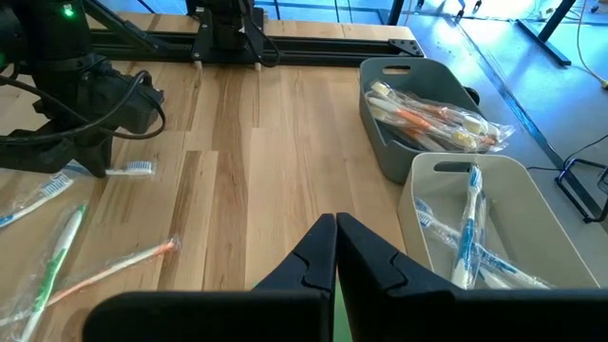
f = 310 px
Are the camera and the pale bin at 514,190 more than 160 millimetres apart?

yes

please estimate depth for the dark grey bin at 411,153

360 millimetres

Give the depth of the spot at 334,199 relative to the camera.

399 millimetres

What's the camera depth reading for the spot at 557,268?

309 millimetres

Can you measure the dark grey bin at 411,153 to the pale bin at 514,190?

132 millimetres

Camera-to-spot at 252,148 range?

441 millimetres

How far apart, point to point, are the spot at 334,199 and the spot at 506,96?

2247 millimetres

